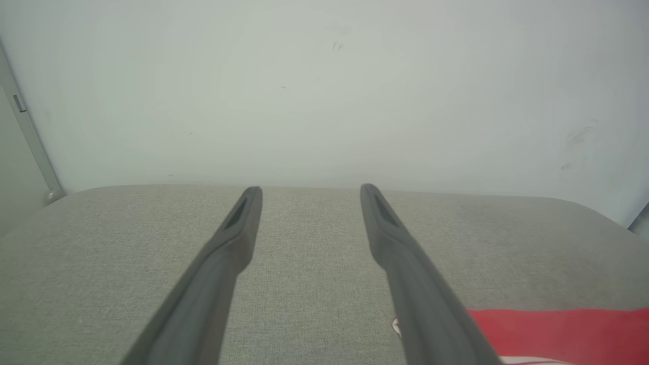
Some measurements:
Does the camera see the spot at (392, 71) from a shorter distance than the spot at (534, 274)? Reply YES or NO. -> NO
i need the depth for the spot at (413, 24)
Measure in cm. Tell me briefly. -> Roughly 51.8 centimetres from the viewpoint.
Depth estimate for the spot at (461, 226), please. Measure in cm. Tell me briefly. -> It's about 40.7 centimetres away.
What's the straight distance from the spot at (534, 274) over to the spot at (312, 125)? Measure in cm. Tell me briefly. -> Around 48.2 centimetres, point to point.
What's the distance from my viewpoint to the spot at (82, 158)? Measure in cm. Tell me briefly. -> 58.6 centimetres from the camera.
